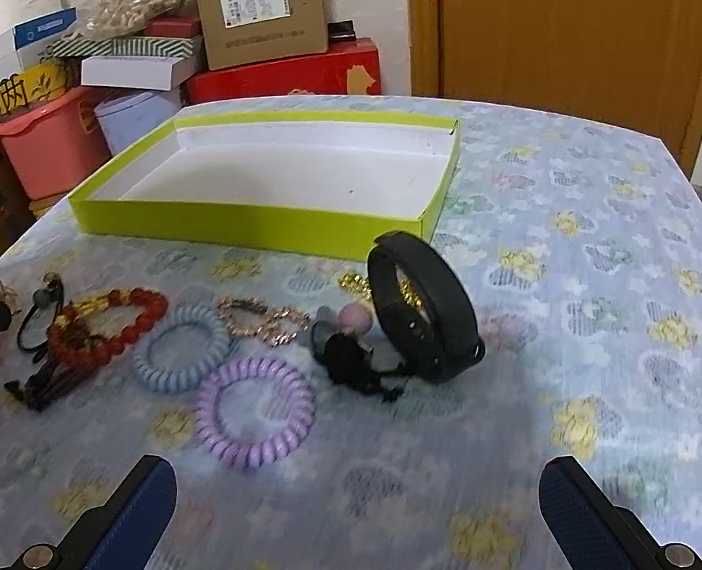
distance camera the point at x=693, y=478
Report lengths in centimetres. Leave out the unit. 13.0
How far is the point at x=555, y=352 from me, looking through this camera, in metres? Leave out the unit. 0.189
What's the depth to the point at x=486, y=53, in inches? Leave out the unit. 36.0
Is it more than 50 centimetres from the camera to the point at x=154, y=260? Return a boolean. false
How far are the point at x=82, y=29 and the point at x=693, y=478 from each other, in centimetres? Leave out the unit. 101.3
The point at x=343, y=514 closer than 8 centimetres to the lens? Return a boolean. false
